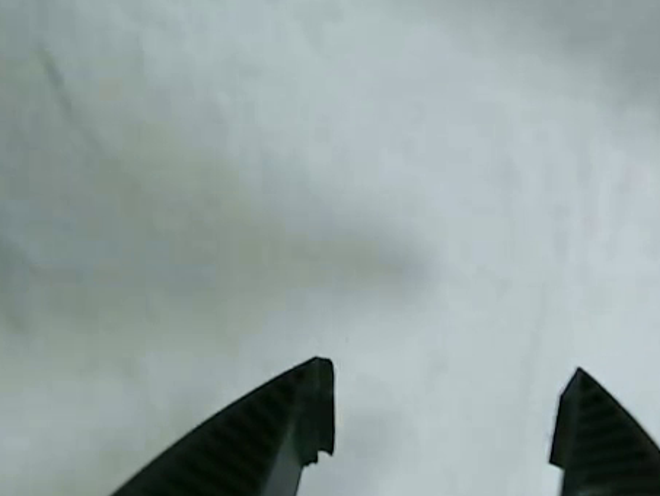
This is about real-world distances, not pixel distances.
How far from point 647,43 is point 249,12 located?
0.310 ft

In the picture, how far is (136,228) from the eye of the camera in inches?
6.06

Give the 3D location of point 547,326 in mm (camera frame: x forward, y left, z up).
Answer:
(162, -54, -19)

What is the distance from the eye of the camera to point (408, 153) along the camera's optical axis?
0.517ft

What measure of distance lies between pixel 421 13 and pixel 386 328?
7.4 centimetres

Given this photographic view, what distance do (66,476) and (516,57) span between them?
0.145 metres

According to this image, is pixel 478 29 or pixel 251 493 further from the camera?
pixel 478 29

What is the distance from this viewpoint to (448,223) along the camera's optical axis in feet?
0.522

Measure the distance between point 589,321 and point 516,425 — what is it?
32 mm

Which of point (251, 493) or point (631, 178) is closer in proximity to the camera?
point (251, 493)

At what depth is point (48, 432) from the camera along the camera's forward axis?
6.11 inches

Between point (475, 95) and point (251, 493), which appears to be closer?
point (251, 493)

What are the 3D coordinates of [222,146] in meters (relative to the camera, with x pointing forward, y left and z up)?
(0.154, 0.025, 0.023)

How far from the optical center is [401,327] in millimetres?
160

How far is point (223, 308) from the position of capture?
0.157 m

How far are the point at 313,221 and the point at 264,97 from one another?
31 mm

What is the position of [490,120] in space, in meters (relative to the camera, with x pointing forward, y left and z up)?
(0.158, -0.038, 0.030)

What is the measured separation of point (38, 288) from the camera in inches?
6.03

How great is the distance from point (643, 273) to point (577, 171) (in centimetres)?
3.1

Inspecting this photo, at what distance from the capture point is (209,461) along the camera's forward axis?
0.099 m

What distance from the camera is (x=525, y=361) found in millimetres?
162
